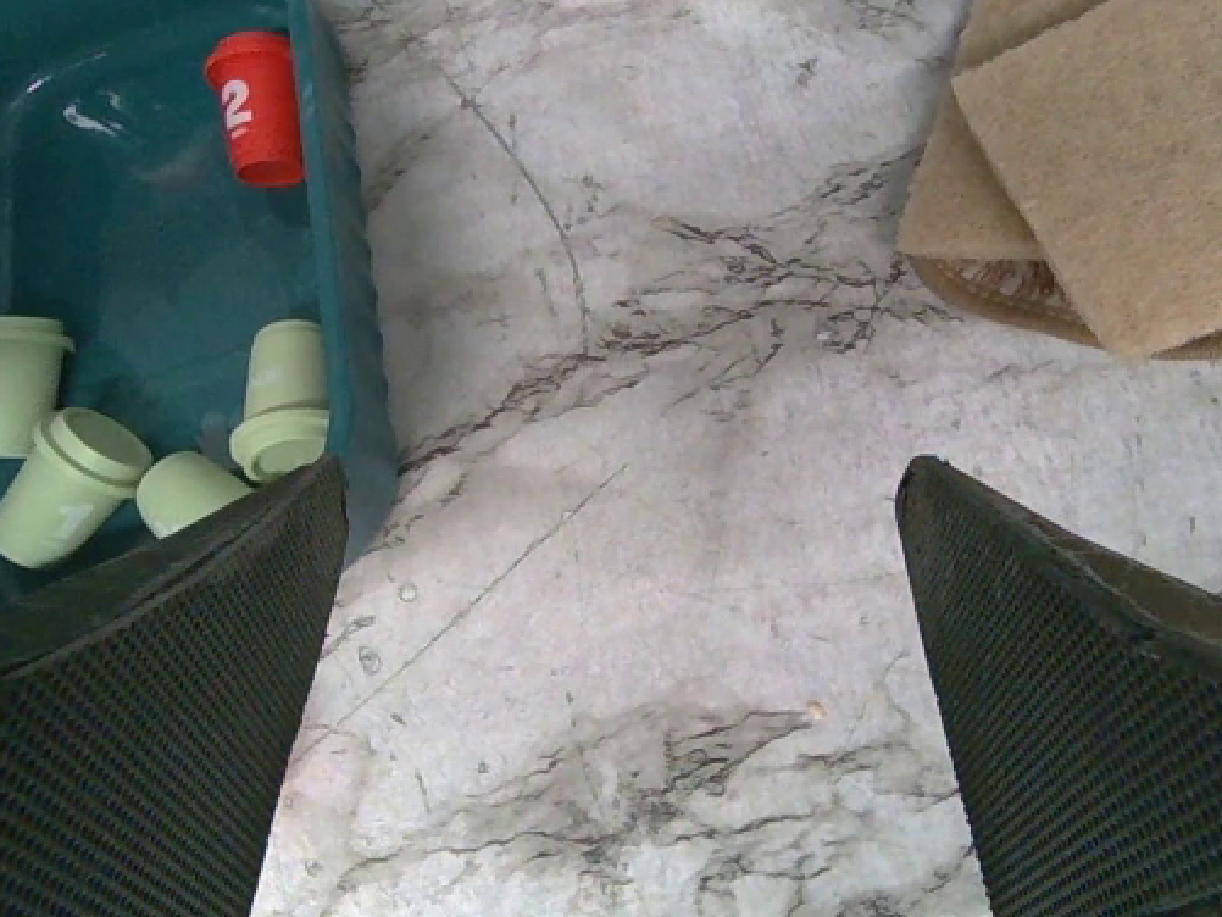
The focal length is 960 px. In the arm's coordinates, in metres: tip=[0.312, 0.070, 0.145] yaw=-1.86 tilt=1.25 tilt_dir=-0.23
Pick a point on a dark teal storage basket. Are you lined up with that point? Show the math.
Dark teal storage basket: at (42, 174)
Going straight down, the gripper lands at: (699, 603)
Error right in the image ≈ -0.237 m
Error up in the image ≈ 0.157 m
Image right, in the arm's axes = (cos(yaw), sin(yaw)) = (cos(-1.86), sin(-1.86)) = (-0.285, -0.958)
Image up, in the arm's axes = (-sin(yaw), cos(yaw)) = (0.958, -0.285)
Move = error right × image right + error up × image up = -0.237 × (-0.285, -0.958) + 0.157 × (0.958, -0.285) = (0.218, 0.182) m
New position = tip + move = (0.312, 0.070) + (0.218, 0.182) = (0.530, 0.252) m
Distance to move = √(0.218² + 0.182²) = 0.284 m
Lined up (within 0.02 m)? 0.284 ≥ 0.02, so no
